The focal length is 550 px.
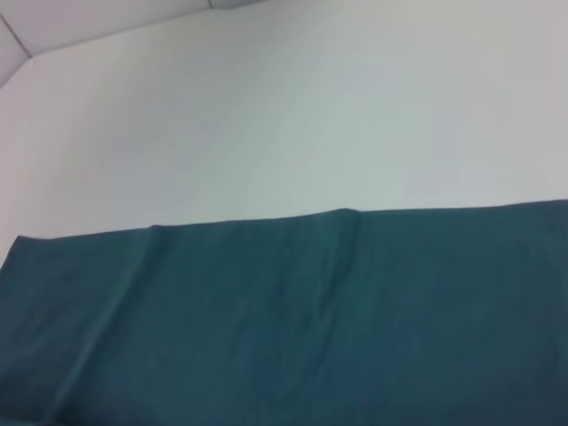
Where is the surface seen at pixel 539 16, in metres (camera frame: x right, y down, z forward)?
(0.256, -0.196, 0.552)

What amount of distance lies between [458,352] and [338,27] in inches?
19.00

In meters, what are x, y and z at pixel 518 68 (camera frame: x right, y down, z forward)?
(0.214, -0.132, 0.504)

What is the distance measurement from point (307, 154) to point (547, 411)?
1.010 ft

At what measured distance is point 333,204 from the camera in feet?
1.511

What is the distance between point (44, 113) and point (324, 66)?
448 millimetres

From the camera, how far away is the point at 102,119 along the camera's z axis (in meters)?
0.747

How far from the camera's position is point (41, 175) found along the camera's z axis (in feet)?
2.281

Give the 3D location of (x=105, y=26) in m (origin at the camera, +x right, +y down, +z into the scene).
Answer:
(-0.310, -0.324, 0.969)

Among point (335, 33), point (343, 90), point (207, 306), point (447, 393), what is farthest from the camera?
point (335, 33)

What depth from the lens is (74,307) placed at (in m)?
0.477

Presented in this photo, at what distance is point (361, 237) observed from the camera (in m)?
0.420

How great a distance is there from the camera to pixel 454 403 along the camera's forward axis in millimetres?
308

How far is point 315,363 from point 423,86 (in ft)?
1.003

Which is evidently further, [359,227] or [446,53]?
[446,53]

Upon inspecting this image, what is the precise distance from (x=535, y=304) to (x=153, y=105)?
54.1 cm

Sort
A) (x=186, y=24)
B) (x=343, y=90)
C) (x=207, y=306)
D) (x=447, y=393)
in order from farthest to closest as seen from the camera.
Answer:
(x=186, y=24) → (x=343, y=90) → (x=207, y=306) → (x=447, y=393)

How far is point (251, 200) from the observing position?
1.657 ft

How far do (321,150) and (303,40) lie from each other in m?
0.243

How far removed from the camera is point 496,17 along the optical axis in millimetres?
578

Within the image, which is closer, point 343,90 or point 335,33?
point 343,90

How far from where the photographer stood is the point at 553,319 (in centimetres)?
32.2
